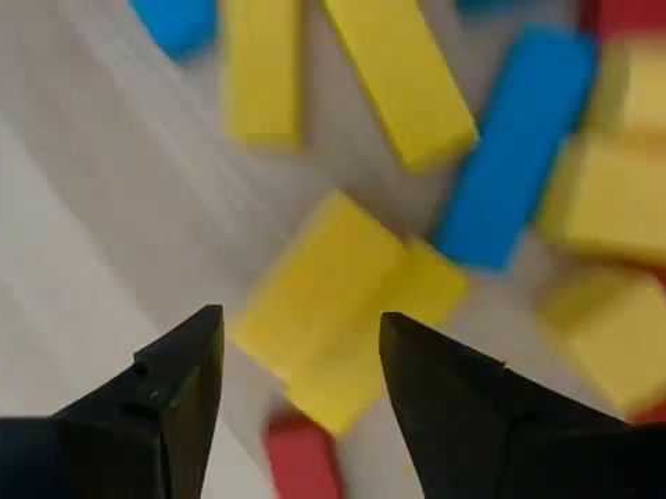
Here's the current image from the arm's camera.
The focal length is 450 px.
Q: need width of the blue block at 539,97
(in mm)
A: roughly 24 millimetres
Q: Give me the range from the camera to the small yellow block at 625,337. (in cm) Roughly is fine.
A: The camera is 13 centimetres from the small yellow block at 625,337.
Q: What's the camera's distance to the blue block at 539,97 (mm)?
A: About 139 millimetres from the camera.
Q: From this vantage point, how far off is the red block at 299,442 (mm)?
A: Maybe 166 millimetres.
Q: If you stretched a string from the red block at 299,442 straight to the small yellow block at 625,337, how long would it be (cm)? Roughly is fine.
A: It's about 11 centimetres.
